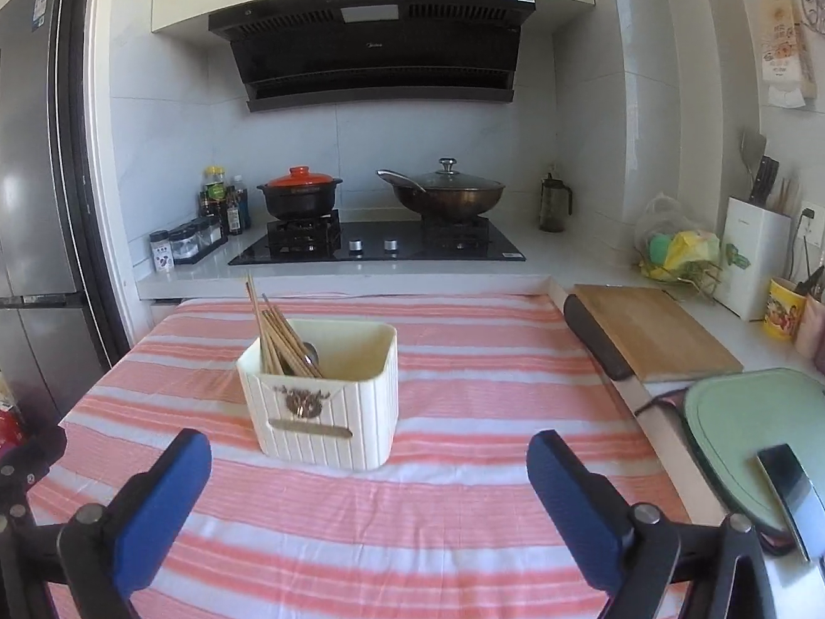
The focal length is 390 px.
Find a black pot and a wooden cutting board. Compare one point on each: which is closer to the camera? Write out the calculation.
Black pot: at (302, 194), depth ≈ 101.1 cm
Wooden cutting board: at (657, 338), depth ≈ 47.5 cm
Comparison: 47.5 < 101.1
Closer to the camera: wooden cutting board
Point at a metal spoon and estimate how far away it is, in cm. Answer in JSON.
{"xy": [310, 355], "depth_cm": 48.0}
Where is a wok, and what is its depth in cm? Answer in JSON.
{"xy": [447, 194], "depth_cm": 91.2}
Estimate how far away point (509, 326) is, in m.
0.698
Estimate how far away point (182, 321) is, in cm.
78.7
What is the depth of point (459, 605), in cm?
25.4
